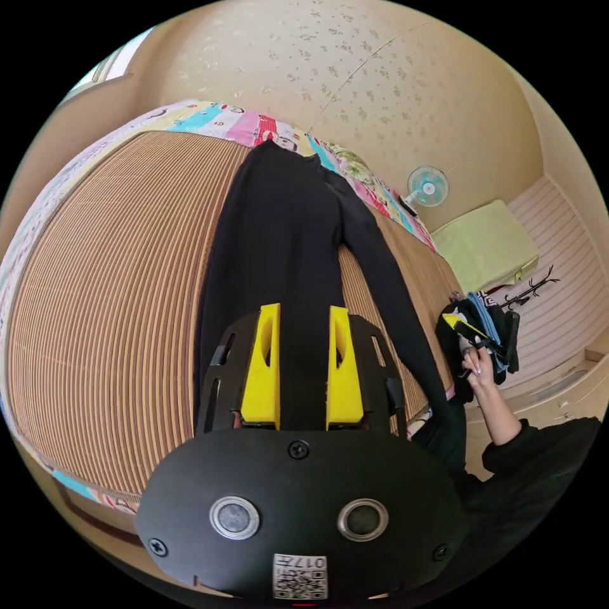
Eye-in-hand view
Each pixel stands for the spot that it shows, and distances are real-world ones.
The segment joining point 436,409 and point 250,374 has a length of 42.1 cm.
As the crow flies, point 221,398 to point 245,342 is 3.2 cm.
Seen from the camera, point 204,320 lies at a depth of 18.5 cm.
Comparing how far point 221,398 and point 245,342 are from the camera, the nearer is point 221,398.
